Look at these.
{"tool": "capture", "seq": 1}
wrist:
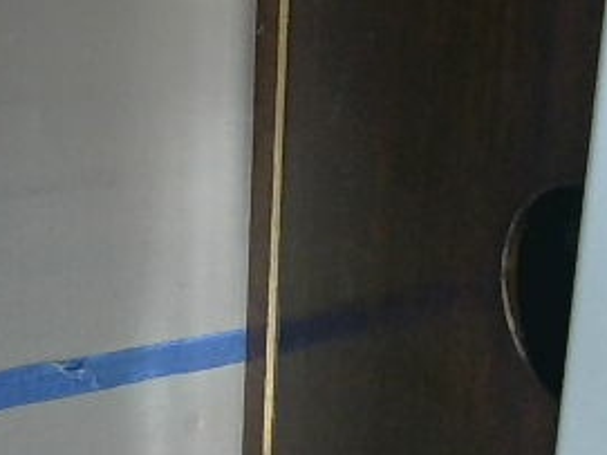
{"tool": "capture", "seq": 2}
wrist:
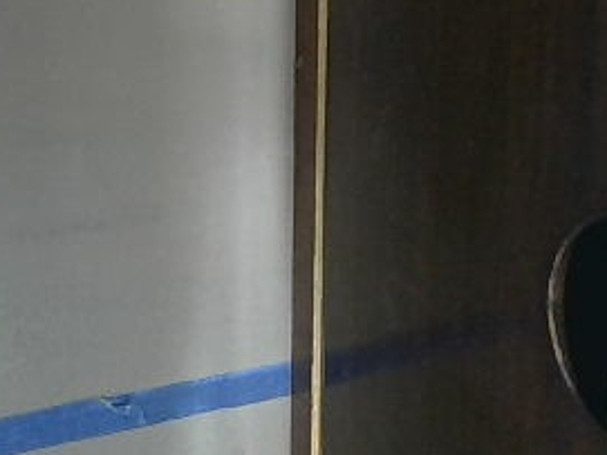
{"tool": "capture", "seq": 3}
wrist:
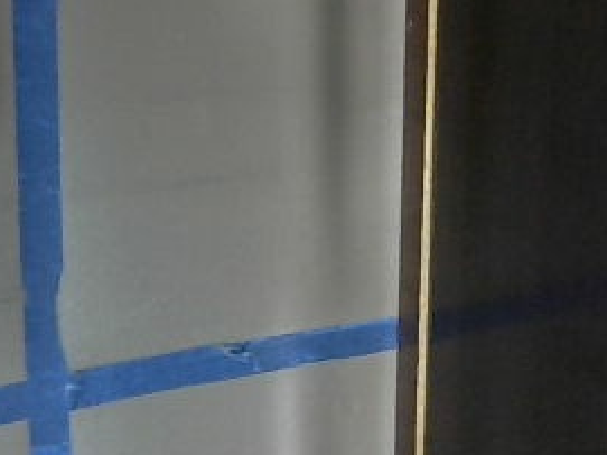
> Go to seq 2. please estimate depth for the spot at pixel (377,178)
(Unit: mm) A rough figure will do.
I'd say 240 mm.
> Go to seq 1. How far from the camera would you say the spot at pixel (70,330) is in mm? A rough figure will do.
261 mm or so.
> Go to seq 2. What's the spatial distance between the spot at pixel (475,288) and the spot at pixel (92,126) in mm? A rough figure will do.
Roughly 97 mm.
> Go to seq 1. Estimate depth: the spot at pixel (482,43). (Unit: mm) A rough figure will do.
I'd estimate 196 mm.
